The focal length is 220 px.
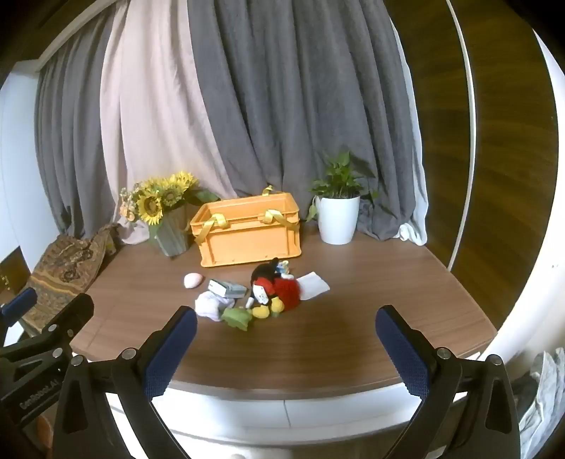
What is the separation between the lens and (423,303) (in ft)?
1.34

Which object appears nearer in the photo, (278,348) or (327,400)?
(327,400)

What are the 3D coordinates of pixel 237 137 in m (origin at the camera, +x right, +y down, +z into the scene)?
(-0.157, -0.341, 0.637)

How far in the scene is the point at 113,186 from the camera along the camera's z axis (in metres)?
0.68

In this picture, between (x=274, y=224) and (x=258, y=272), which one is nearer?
(x=258, y=272)

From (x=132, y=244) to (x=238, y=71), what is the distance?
0.81 m

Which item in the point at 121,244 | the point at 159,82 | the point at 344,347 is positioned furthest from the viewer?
the point at 121,244

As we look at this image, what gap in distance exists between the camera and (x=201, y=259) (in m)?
0.65

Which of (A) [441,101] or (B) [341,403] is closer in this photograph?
(B) [341,403]

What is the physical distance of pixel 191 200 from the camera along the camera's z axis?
28.45 inches

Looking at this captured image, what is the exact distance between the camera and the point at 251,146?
66.5 cm

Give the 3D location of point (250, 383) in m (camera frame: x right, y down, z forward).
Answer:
(-0.057, 0.226, 0.294)

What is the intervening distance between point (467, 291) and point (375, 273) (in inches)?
10.66

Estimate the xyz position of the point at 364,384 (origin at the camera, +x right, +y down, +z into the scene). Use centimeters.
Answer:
(12.4, 22.4, 27.4)

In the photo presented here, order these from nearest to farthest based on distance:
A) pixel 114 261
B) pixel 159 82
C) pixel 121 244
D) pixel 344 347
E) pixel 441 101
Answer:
1. pixel 344 347
2. pixel 441 101
3. pixel 159 82
4. pixel 114 261
5. pixel 121 244

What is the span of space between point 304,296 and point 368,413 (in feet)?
0.98

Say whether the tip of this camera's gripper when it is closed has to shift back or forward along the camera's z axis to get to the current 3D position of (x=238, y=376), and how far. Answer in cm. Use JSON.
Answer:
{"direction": "forward", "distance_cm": 17.6}

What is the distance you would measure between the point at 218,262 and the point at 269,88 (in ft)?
1.91

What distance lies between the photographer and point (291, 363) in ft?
1.07

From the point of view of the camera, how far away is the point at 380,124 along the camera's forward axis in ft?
1.67

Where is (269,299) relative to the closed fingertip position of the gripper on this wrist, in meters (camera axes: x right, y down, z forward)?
(-0.032, 0.073, 0.282)

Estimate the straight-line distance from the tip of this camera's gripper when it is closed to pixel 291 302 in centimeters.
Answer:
30.7

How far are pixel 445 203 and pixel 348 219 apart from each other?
300 millimetres

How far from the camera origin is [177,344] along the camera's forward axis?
77mm

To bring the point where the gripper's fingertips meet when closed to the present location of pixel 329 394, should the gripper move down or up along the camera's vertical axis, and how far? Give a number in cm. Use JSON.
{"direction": "down", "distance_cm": 20.5}

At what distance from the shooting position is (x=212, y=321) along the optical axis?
417 millimetres

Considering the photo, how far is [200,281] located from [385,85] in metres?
0.76
